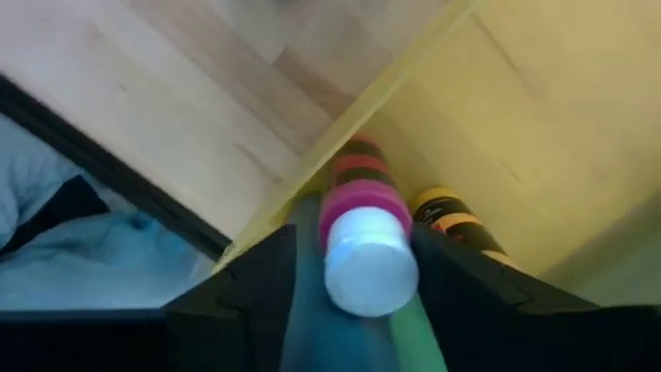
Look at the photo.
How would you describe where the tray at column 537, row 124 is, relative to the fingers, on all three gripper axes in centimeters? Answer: 10.2 centimeters right, then 2.2 centimeters up, then 8.5 centimeters forward
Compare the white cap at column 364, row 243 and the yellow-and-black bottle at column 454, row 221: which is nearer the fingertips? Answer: The white cap
